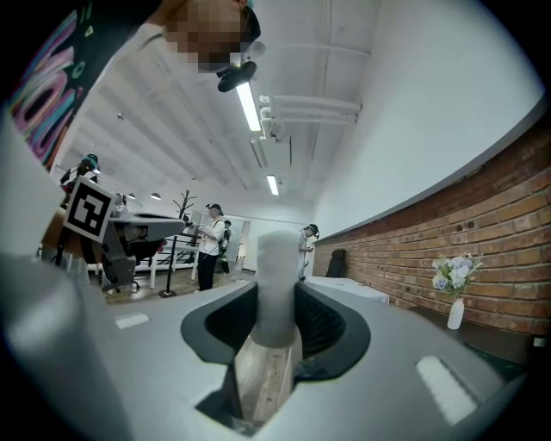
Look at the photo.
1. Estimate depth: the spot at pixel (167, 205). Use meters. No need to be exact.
4.19 m
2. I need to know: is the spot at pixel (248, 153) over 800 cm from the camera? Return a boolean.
false
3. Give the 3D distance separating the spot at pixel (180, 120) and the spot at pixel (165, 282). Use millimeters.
3369 mm
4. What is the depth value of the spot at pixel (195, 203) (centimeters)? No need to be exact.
470 cm
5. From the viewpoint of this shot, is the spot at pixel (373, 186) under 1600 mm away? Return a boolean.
true
